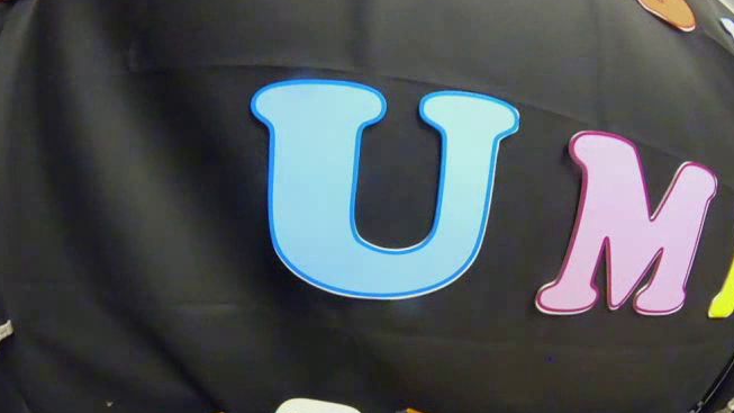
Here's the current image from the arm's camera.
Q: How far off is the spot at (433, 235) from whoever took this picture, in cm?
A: 43.4 centimetres
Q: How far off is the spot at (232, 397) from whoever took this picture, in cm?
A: 46.5 centimetres
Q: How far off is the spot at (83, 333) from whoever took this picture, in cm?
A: 41.3 centimetres
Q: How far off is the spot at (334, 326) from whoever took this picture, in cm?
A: 45.6 centimetres
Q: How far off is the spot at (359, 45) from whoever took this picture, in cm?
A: 40.0 centimetres
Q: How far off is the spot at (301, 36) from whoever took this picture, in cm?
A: 39.7 centimetres
